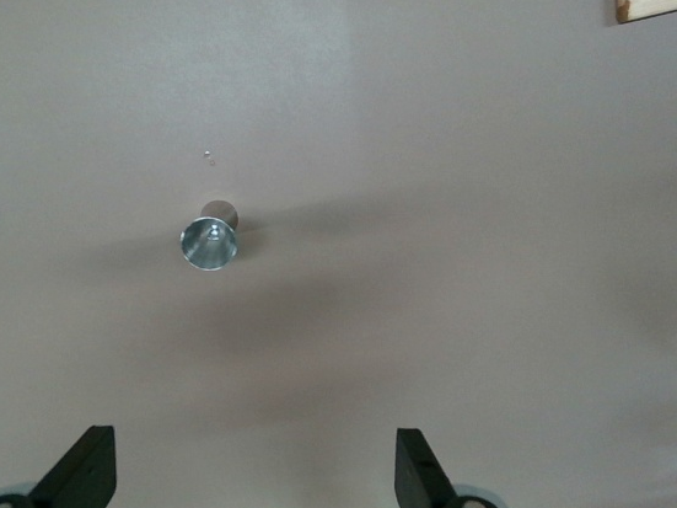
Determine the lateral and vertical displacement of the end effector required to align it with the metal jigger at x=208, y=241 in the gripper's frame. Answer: Left: 6.0cm, then up: 5.2cm.
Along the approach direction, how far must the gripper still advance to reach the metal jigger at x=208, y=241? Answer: 25.7cm.
